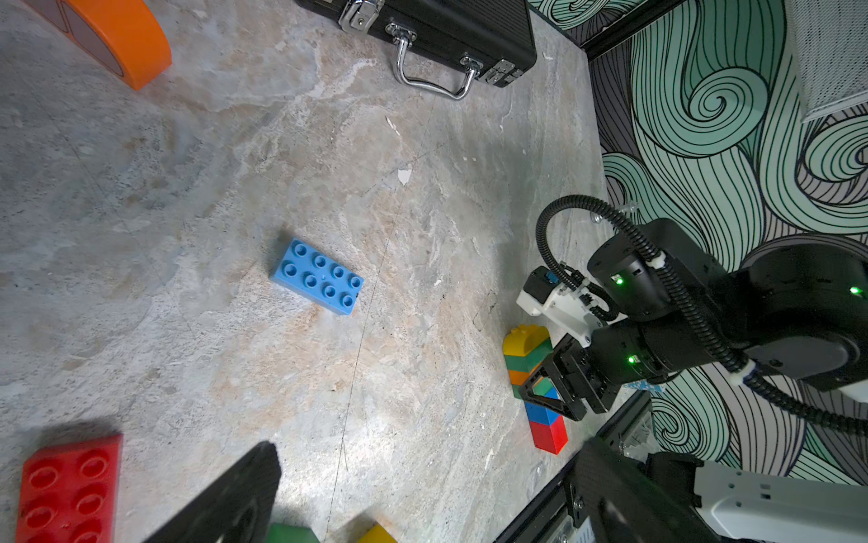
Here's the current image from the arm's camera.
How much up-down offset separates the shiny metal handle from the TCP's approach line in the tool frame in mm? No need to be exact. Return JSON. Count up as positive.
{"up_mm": 151}
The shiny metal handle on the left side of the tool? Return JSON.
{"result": true}
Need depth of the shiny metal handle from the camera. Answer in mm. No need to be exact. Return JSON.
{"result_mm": 303}
